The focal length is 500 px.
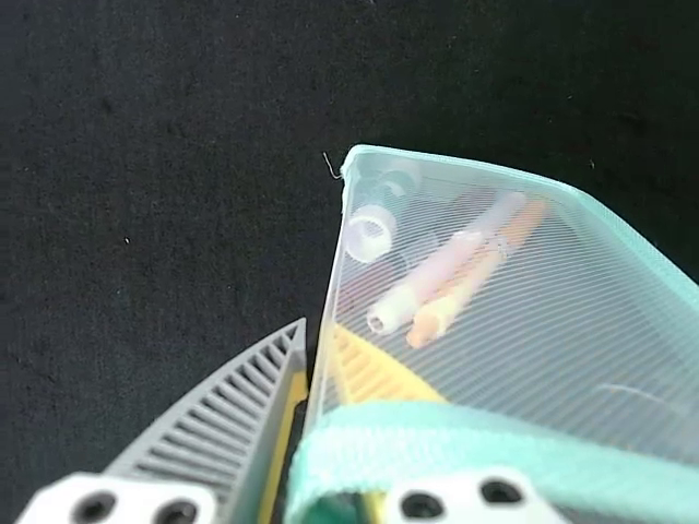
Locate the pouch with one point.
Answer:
(525,360)

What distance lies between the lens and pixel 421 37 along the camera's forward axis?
0.743ft

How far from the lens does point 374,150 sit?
23.1 centimetres

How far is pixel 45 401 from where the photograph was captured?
26.4 cm

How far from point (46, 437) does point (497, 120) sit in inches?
11.23

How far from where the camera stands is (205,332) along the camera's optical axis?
0.840 ft

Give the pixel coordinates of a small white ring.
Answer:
(368, 231)

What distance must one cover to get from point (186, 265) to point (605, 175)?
21.0 centimetres

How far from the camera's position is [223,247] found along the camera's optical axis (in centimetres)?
24.7

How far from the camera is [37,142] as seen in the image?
0.24m

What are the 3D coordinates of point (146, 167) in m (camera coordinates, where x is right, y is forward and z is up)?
(-0.092, 0.240, 0.042)

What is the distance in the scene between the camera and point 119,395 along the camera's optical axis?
0.26 m

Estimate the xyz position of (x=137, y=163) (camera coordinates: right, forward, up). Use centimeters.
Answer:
(-9.6, 24.0, 4.4)

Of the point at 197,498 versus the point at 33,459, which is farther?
the point at 33,459

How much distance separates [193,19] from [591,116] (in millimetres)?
189

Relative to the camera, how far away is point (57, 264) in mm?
250

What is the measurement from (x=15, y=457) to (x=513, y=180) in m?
0.30

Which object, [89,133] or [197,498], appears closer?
[197,498]
